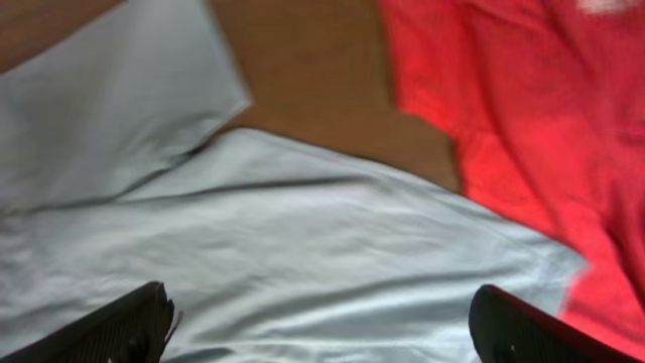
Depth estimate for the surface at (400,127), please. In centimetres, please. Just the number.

31.2

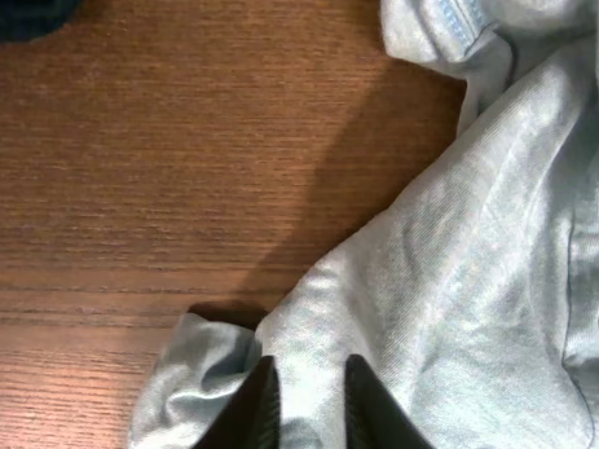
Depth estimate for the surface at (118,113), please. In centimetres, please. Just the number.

14.2

